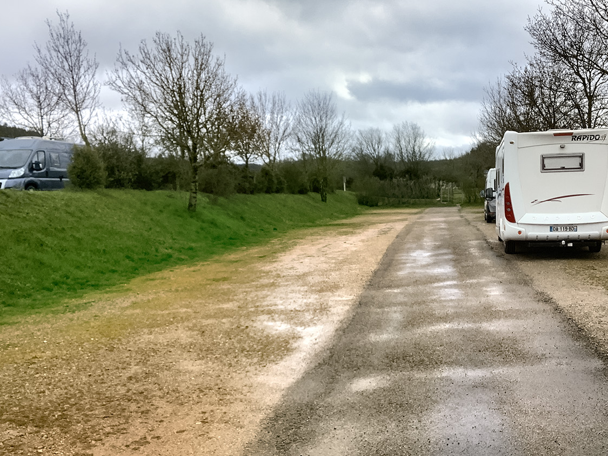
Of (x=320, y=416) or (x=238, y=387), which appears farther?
(x=238, y=387)

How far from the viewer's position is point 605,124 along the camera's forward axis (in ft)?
74.2

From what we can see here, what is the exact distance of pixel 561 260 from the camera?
1211 cm

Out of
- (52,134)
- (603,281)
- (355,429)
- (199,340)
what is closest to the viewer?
(355,429)

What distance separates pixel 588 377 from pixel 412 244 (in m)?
12.2

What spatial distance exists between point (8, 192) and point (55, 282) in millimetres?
5594

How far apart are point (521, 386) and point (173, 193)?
2308cm

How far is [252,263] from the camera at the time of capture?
564 inches

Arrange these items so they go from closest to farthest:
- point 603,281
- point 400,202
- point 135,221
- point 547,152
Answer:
point 603,281 < point 547,152 < point 135,221 < point 400,202

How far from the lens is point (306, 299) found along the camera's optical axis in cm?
917

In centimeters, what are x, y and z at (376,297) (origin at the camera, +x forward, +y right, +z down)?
(897, 116, 111)

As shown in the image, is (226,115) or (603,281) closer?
(603,281)

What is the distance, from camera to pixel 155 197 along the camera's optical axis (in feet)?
77.8

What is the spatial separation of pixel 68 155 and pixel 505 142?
17.6 m

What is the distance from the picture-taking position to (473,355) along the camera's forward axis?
225 inches

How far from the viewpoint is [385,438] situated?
391cm

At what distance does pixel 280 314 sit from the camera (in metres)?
8.14

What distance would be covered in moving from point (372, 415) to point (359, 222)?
2777 centimetres

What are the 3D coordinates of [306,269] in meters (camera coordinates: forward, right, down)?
(12.50, 0.06, 0.93)

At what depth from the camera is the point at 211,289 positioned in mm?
10567

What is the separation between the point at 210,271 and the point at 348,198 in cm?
4425

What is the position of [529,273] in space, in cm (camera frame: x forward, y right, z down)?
(1061, 429, 86)

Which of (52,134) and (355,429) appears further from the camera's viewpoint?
(52,134)
